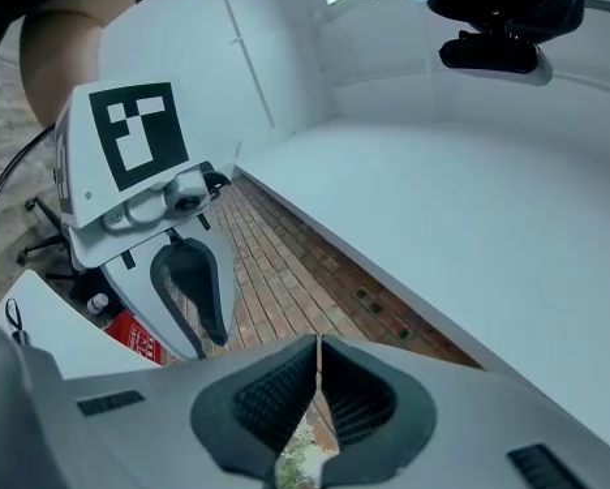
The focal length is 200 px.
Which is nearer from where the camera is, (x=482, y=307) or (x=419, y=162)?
(x=482, y=307)

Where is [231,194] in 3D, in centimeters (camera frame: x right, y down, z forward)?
(-74.5, -49.2, 188.8)

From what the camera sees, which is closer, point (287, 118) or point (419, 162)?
point (419, 162)

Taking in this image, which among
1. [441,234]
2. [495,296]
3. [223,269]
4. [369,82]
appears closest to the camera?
[223,269]

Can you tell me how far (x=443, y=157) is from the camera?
845mm

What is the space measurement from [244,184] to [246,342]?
1.721m

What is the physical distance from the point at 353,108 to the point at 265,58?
1308mm

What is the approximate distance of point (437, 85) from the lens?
1.167 m

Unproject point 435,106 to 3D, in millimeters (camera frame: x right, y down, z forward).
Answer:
(1148, -1228, 1292)

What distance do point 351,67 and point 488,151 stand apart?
1.998 metres

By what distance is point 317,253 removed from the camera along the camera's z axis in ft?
2.825

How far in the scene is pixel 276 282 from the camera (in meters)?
0.812

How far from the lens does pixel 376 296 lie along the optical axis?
614mm

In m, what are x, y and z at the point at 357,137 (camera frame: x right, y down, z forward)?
(0.442, -0.913, 1.501)

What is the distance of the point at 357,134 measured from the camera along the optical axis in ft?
5.140

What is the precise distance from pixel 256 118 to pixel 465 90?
2283 millimetres

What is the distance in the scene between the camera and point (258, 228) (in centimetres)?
119.2

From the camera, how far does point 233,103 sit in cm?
201.4

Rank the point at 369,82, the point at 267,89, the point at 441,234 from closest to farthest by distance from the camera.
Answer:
the point at 441,234 < the point at 369,82 < the point at 267,89

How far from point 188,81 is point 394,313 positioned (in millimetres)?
2856

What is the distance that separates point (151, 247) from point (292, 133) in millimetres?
2835

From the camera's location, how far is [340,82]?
6.858 ft

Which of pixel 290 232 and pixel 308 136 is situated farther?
pixel 308 136
